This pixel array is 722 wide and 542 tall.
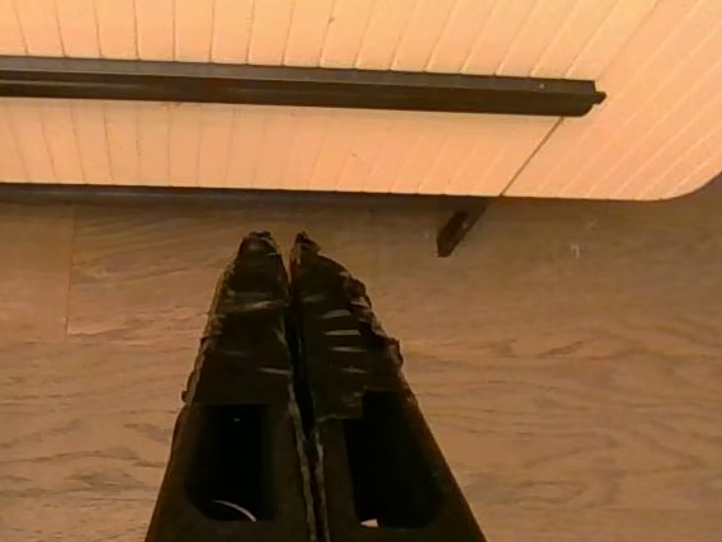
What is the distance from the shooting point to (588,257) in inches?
31.90

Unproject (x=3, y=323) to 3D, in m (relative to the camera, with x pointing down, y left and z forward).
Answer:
(0.045, 0.310, 0.667)

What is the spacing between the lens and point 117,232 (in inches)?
28.53

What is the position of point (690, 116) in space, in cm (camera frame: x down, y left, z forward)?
(-9.8, -20.8, 57.8)

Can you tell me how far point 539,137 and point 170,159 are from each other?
0.252 meters

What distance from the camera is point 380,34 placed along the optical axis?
46.0 cm

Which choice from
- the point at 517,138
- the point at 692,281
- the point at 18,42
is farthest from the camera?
the point at 692,281

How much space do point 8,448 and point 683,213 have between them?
0.660 meters

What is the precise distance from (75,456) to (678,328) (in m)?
0.546

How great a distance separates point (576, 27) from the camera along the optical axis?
47.7 centimetres

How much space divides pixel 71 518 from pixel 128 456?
68mm

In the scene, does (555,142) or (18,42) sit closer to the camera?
(18,42)

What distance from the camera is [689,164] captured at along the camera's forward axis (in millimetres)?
645

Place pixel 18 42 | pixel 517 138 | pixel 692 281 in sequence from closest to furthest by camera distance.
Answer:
pixel 18 42 → pixel 517 138 → pixel 692 281

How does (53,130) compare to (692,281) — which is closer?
(53,130)

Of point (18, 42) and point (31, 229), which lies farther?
point (31, 229)

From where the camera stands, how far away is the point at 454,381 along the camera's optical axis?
735 mm

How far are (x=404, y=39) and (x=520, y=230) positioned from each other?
14.73 inches

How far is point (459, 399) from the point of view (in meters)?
0.729

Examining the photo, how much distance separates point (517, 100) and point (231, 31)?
17.7cm

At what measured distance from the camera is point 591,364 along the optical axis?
0.766 metres

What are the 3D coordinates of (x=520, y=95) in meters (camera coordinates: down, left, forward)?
(-0.102, -0.090, 0.511)

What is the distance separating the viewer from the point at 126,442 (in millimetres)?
654
